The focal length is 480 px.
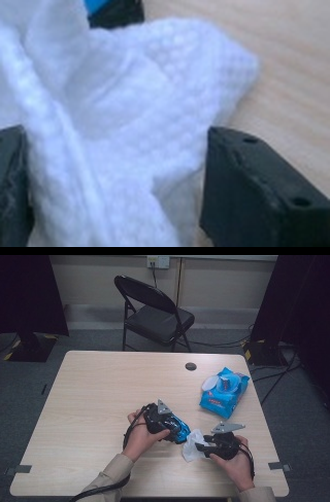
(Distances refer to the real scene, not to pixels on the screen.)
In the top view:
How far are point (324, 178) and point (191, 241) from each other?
0.143 feet

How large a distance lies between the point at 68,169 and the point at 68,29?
0.099ft

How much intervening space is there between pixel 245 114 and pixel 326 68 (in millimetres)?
28

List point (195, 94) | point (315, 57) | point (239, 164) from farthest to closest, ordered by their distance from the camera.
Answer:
point (315, 57) > point (195, 94) > point (239, 164)

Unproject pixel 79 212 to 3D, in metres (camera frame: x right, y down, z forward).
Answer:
(-0.016, 0.016, 0.085)

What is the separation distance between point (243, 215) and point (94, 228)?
0.026 metres

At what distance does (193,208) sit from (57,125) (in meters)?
0.033

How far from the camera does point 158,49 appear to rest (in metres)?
0.114

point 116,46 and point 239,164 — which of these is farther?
point 116,46

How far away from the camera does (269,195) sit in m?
0.074

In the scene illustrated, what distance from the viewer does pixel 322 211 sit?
71mm

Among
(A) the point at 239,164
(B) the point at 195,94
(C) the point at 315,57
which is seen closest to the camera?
(A) the point at 239,164

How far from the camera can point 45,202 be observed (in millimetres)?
86

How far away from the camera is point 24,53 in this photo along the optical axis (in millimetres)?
96

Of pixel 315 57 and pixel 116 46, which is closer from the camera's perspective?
pixel 116 46

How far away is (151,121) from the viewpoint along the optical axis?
102 millimetres

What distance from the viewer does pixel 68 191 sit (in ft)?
0.281

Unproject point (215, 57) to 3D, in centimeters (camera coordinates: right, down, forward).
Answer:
(1.1, -1.5, 11.1)

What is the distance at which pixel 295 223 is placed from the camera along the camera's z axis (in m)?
0.070

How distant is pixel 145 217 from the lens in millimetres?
89

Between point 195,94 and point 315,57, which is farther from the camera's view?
point 315,57

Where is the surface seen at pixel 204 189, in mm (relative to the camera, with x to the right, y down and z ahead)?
(7, 13, 98)

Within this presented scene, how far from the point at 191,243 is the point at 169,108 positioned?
2.8cm
